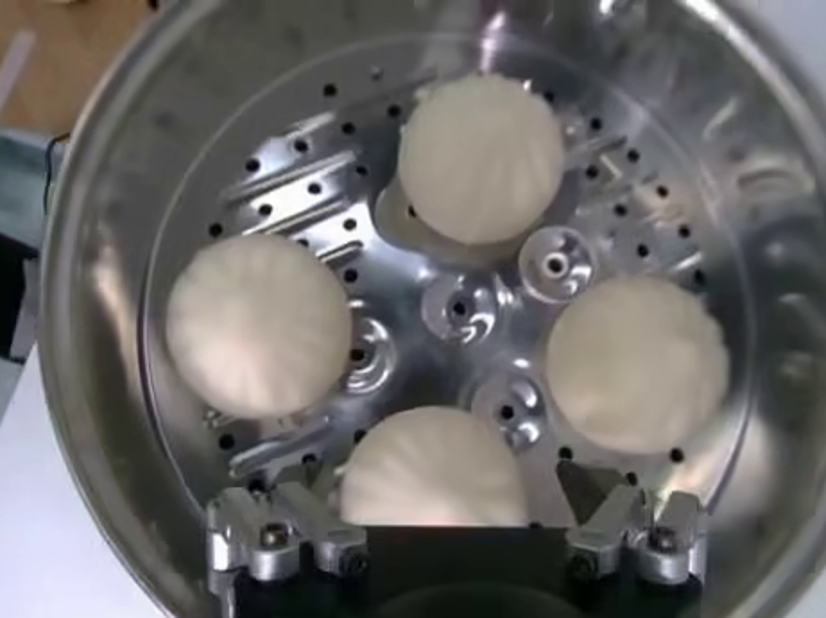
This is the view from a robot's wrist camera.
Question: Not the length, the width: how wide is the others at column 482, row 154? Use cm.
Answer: 7.3 cm

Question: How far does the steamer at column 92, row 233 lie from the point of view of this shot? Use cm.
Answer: 21.2 cm

